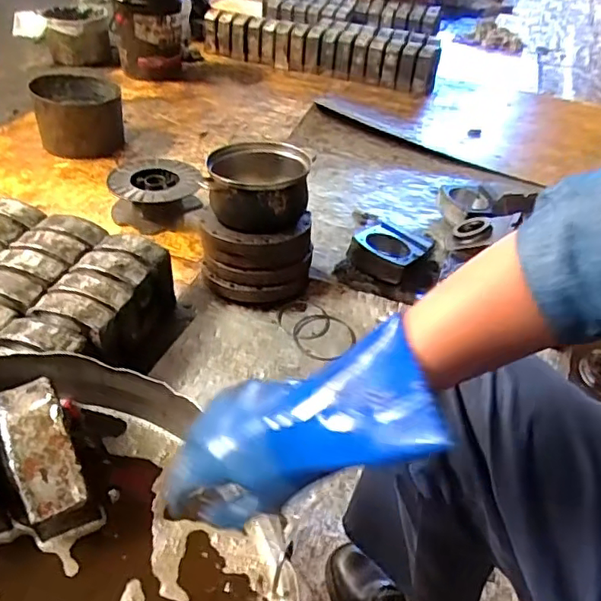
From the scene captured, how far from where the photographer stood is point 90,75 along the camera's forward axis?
203.1cm

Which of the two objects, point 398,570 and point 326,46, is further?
point 326,46

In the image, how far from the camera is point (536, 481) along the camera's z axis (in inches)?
19.00

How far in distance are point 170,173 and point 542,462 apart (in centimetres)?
138.4

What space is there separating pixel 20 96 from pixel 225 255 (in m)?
1.579

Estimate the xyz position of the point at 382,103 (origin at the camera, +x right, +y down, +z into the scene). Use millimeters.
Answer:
(339, -819, 2435)

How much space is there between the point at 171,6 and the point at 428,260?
1.672 metres

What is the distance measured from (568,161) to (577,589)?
78.43 inches

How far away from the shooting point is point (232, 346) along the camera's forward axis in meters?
1.206

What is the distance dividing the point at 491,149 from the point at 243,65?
1.240 metres

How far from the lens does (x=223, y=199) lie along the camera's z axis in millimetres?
1223

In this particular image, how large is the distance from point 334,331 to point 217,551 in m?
0.770

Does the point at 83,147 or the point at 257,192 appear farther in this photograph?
the point at 83,147

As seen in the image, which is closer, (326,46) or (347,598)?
(347,598)

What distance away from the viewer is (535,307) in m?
0.371

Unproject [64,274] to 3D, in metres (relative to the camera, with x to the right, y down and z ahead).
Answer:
(-0.485, -0.053, 1.160)

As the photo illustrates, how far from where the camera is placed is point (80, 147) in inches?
75.09

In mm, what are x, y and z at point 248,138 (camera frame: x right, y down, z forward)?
(-192, -590, 2111)

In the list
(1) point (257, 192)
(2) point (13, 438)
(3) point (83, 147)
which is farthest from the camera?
(3) point (83, 147)

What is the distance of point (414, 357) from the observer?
0.372m

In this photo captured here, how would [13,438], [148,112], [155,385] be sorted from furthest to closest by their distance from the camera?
[148,112], [155,385], [13,438]

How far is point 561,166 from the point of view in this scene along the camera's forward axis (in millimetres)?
2116

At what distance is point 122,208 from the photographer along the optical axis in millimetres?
1604
